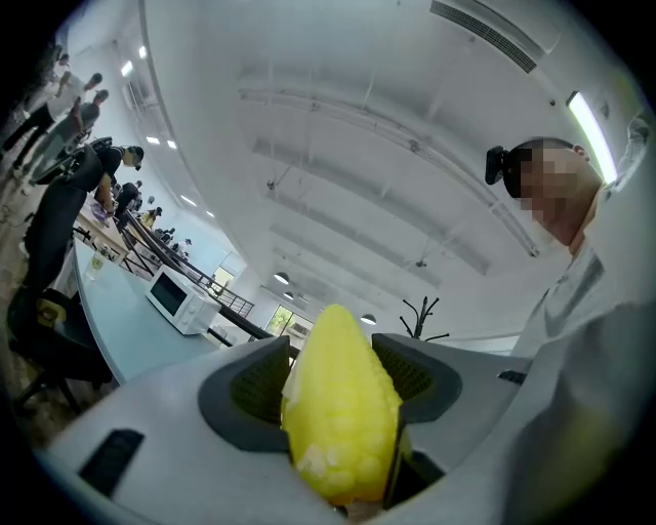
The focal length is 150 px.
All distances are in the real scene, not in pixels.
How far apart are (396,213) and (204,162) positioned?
338.7 cm

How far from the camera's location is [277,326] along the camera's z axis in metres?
7.587

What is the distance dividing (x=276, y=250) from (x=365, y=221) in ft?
13.918

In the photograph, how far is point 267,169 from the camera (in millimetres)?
3067

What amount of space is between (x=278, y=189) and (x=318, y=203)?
1.145 meters

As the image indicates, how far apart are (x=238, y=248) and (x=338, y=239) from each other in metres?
3.071

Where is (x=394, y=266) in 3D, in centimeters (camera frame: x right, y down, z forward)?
(177.8, 13.0, 405.1)

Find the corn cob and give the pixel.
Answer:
(344, 404)

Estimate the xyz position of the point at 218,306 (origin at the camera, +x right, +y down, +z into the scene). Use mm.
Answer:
(-794, 323, 957)

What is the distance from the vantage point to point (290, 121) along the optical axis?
1.972 m

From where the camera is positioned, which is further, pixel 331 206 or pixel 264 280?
pixel 264 280

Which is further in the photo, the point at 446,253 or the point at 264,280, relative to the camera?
the point at 264,280

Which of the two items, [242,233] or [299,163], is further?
[242,233]

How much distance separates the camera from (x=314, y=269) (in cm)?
609.8

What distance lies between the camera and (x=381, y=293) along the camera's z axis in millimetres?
5326

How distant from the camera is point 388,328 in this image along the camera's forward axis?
6074 mm

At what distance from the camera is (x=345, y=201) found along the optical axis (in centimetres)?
314.2

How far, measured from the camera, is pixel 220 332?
6039 mm
